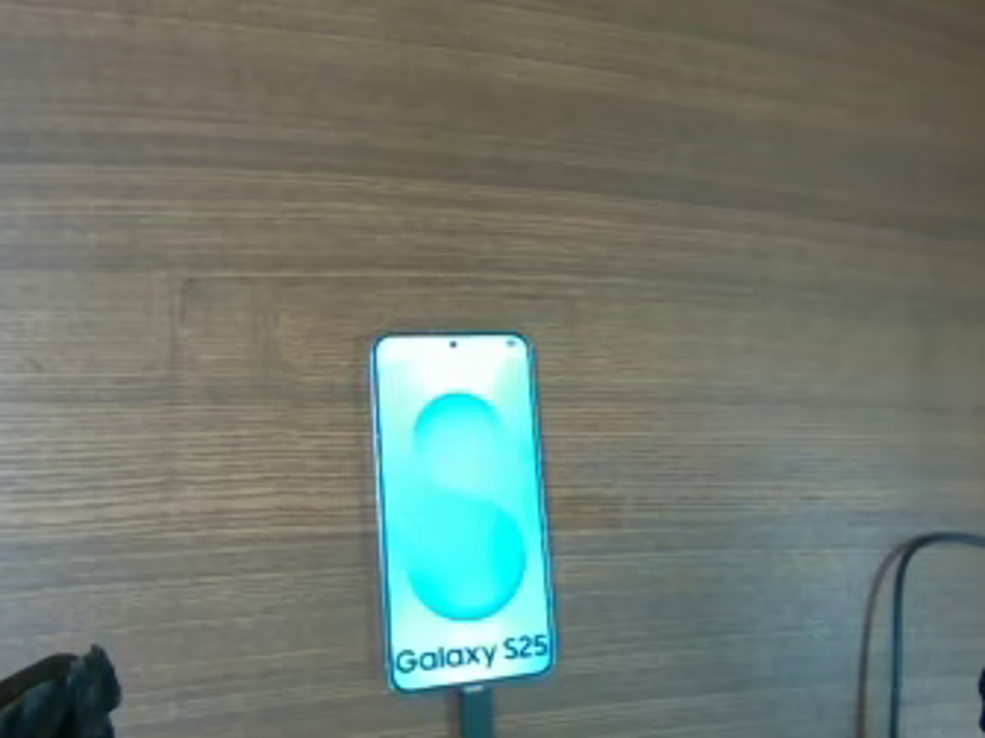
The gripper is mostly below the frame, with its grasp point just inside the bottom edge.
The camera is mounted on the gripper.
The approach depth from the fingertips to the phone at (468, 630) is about 23.1 centimetres.
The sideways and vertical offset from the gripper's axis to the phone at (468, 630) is 3.9 centimetres to the left and 19.2 centimetres down.
